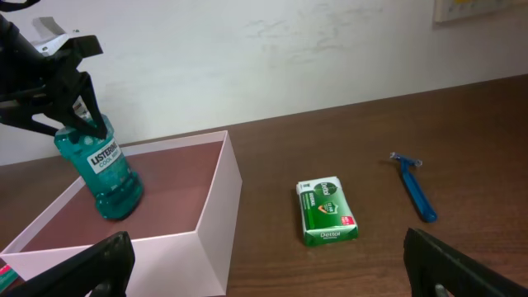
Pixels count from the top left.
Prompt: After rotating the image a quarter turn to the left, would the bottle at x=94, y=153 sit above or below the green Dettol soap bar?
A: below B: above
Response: A

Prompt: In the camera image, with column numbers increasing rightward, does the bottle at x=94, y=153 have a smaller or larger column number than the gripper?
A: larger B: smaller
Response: B

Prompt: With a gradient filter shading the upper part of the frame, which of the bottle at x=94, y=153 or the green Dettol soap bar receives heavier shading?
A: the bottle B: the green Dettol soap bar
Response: A

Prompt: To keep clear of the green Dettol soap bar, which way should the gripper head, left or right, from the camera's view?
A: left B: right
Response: A

